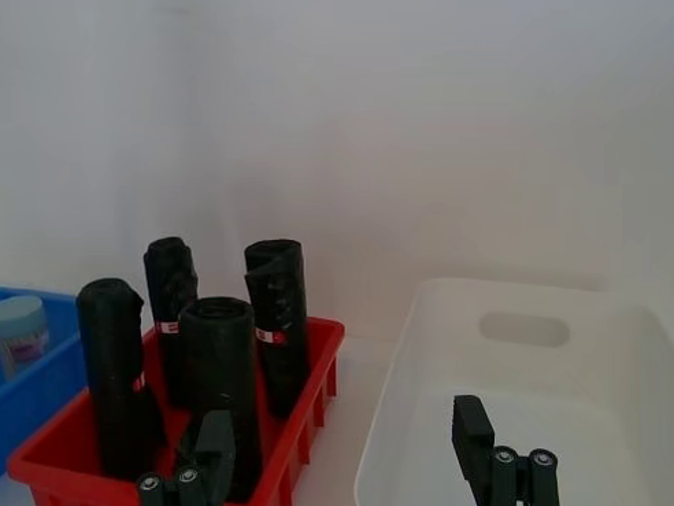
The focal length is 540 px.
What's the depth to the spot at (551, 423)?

About 477 millimeters.

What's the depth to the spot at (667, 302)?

About 522 millimeters.

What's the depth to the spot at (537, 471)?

About 139 millimeters.

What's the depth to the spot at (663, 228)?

About 497 millimeters.

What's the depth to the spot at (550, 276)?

About 544 millimeters.

